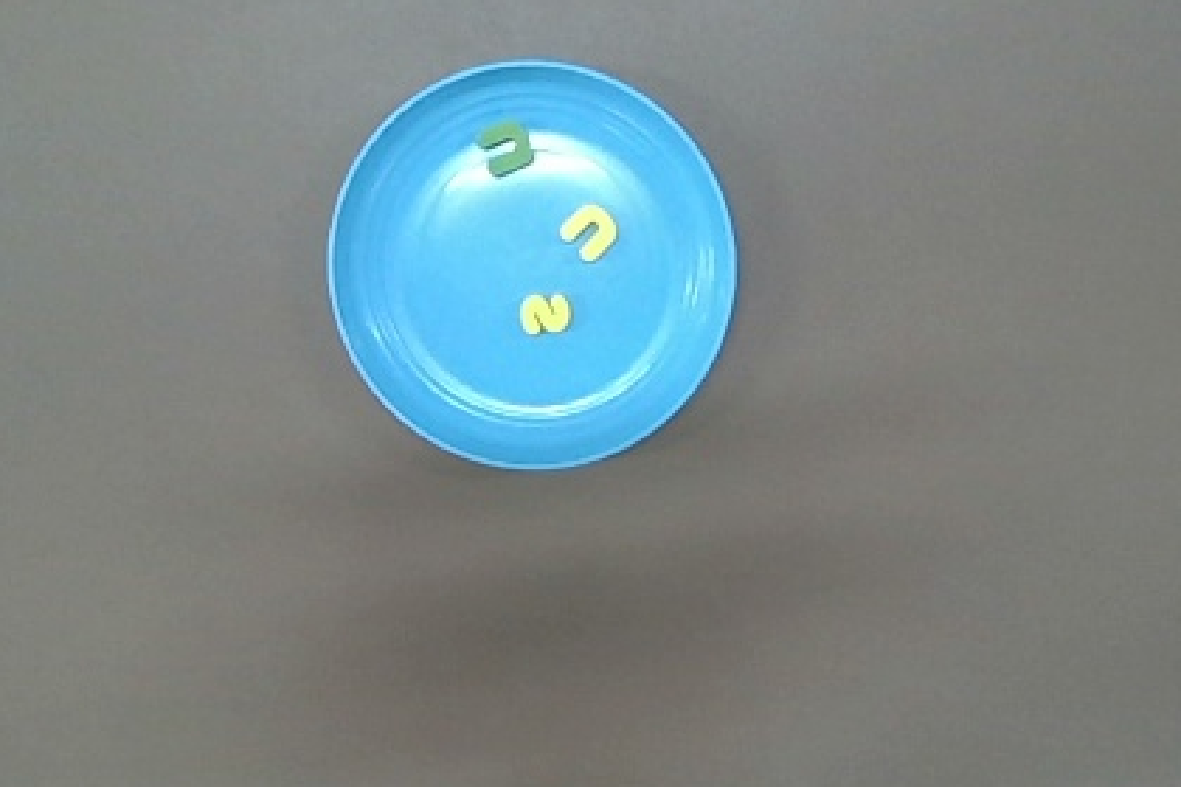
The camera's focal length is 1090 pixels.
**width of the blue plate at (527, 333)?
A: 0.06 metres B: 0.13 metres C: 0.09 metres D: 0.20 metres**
D: 0.20 metres

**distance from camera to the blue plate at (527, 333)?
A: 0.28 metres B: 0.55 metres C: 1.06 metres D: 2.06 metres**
B: 0.55 metres

